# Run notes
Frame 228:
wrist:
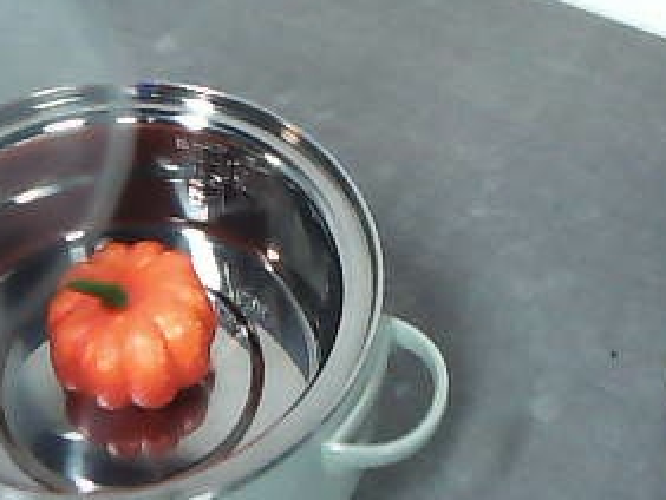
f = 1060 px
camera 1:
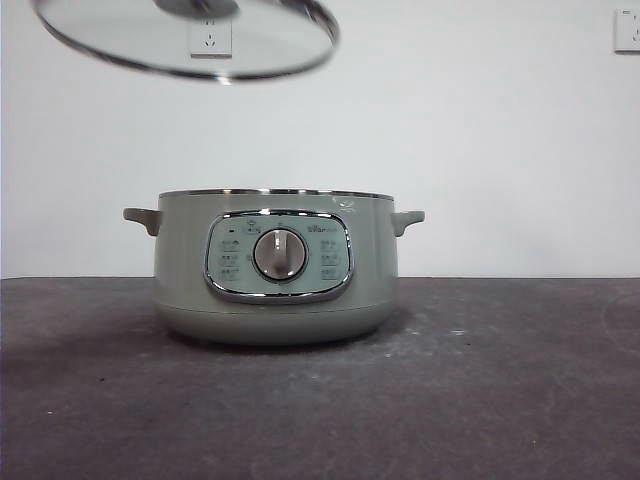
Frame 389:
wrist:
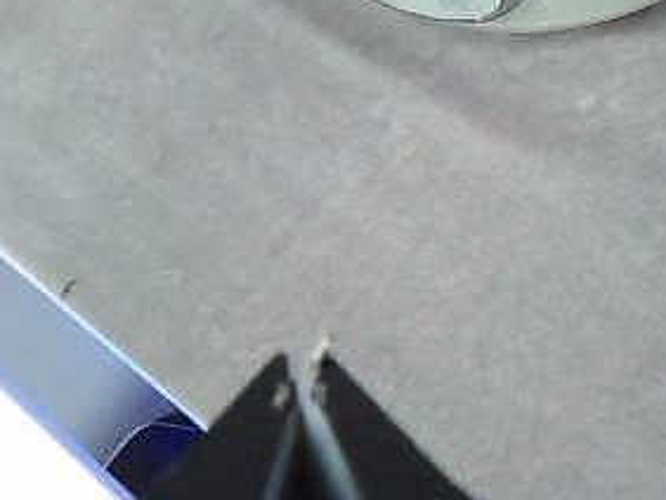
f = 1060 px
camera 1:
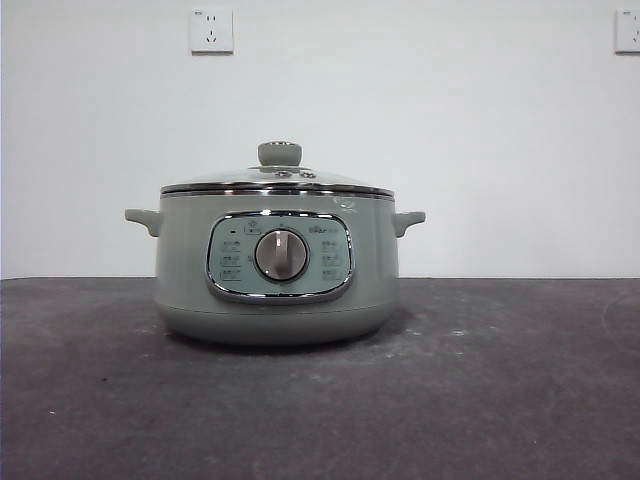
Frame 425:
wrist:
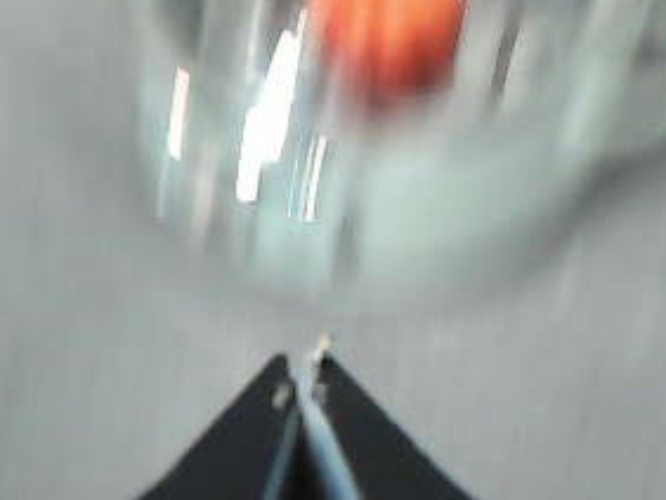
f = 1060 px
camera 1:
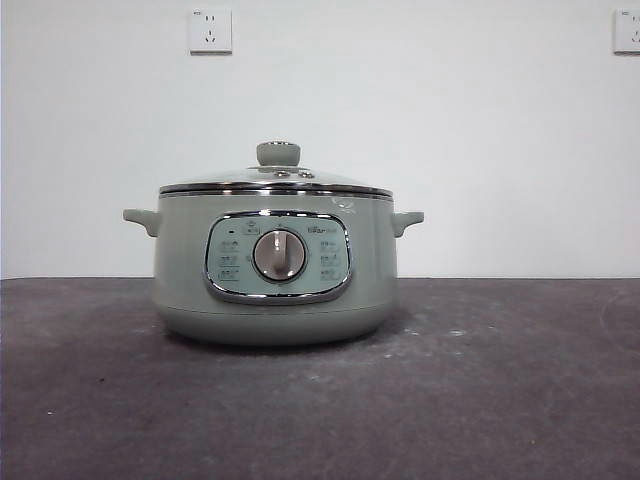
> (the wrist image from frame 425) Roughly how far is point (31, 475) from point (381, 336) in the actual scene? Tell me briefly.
Roughly 17.8 cm.
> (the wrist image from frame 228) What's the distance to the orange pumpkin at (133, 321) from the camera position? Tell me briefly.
Roughly 48.4 cm.
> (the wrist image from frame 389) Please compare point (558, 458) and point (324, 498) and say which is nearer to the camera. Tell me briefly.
Point (324, 498), I think.
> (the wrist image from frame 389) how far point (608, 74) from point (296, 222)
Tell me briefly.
About 15.2 cm.
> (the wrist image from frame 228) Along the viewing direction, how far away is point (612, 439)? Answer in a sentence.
The camera is 58.8 cm from point (612, 439).
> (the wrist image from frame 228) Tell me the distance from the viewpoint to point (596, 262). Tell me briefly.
Approximately 66.3 cm.
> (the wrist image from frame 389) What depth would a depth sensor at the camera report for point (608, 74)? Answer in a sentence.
I'd say 46.6 cm.
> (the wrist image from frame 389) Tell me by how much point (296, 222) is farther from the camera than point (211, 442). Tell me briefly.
By about 37.8 cm.
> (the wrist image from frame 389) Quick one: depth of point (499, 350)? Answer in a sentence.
It's roughly 44.9 cm from the lens.
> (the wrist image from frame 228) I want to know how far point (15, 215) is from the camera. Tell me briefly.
Roughly 54.0 cm from the viewpoint.
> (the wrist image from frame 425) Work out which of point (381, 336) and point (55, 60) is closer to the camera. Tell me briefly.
Point (381, 336), it seems.
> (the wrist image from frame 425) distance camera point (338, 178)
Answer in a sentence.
Its depth is about 43.3 cm.
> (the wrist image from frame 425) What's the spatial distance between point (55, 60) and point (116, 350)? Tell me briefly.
Looks like 19.1 cm.
